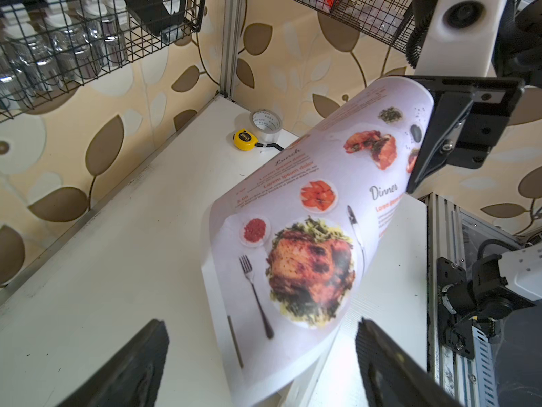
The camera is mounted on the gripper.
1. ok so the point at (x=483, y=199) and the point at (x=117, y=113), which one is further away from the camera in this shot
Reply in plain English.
Looks like the point at (x=483, y=199).
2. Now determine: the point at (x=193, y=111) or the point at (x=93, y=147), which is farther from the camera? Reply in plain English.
The point at (x=193, y=111), it's more distant.
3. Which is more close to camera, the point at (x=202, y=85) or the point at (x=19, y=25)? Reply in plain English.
Looks like the point at (x=19, y=25).
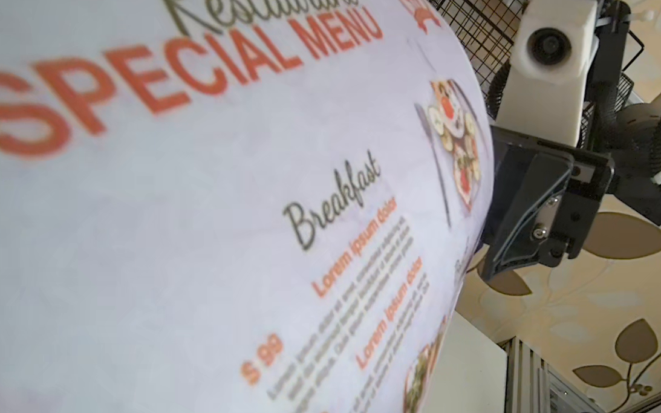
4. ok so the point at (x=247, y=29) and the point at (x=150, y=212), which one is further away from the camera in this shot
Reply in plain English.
Looks like the point at (x=247, y=29).
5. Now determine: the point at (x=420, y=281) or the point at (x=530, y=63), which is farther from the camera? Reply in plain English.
The point at (x=530, y=63), it's more distant.
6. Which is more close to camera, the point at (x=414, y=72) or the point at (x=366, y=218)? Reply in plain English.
Looks like the point at (x=366, y=218).
